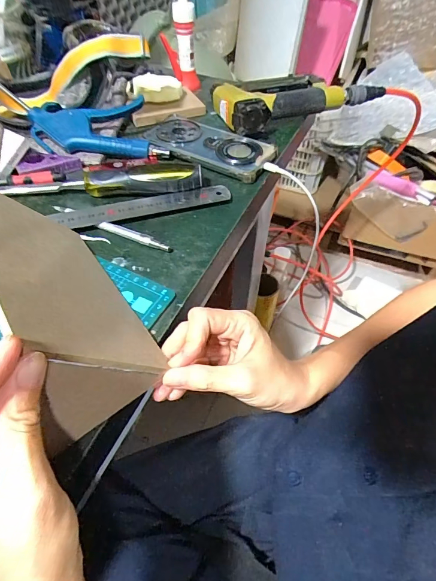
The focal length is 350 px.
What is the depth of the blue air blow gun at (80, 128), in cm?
44.1
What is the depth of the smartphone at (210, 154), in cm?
45.1
